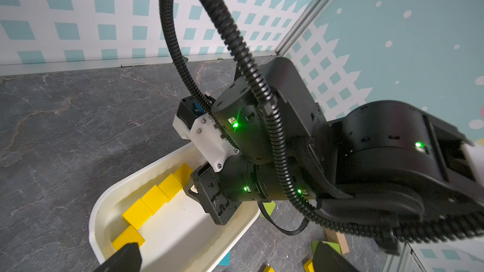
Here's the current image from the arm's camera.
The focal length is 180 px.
Query: If the goal is to move the gripper toward the white tray at (185,246), is the correct sideways direction left or right?
Result: Left
Query: Would the gripper's fingertips be past the white tray at (185,246) after a 300 millimetres push forward?
Result: Yes
